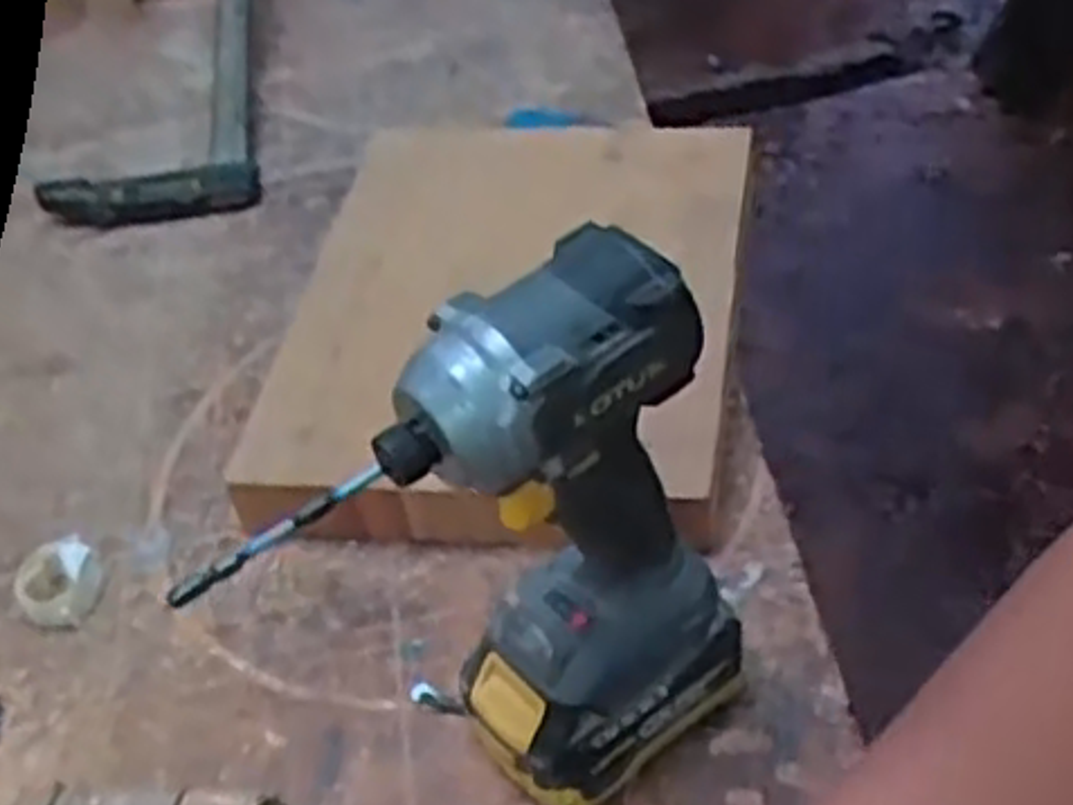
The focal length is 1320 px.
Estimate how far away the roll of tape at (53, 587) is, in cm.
69.0
